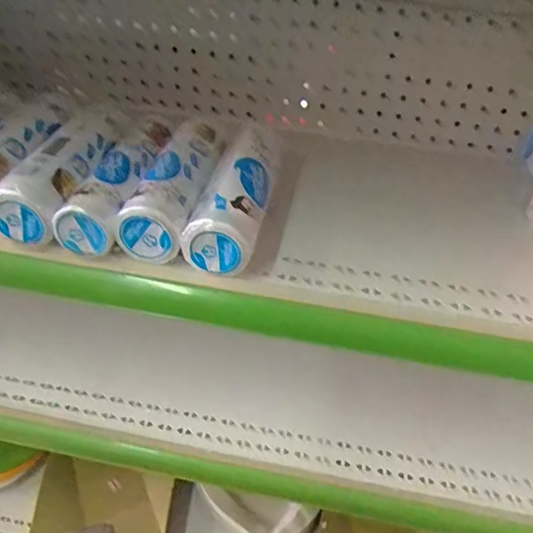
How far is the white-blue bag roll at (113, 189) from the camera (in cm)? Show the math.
Opposite edges: (150, 117), (77, 254)
Actual span ~ 15.0 cm
Span in the image = sqrt((150 - 77)**2 + (254 - 117)**2) = 155 px
Focal length ~ 510 px
Depth = focal length * actual span / span in the image = 510 * 15.0 / 155 = 49.4 cm
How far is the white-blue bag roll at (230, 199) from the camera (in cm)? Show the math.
Opposite edges: (274, 134), (202, 271)
Actual span ~ 14.4 cm
Span in the image = sqrt((274 - 202)**2 + (271 - 134)**2) = 155 px
Depth = focal length * actual span / span in the image = 510 * 14.4 / 155 = 47.4 cm
